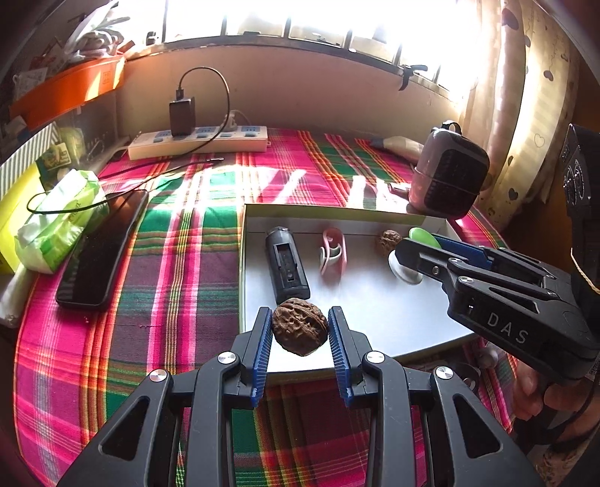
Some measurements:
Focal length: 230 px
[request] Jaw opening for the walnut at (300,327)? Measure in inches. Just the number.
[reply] 1.0
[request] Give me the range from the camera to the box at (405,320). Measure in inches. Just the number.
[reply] 7.2
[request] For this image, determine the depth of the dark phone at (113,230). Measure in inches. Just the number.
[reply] 7.2
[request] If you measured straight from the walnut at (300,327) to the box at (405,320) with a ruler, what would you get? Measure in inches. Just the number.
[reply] 4.9
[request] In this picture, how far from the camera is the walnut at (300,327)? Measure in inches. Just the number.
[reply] 4.1
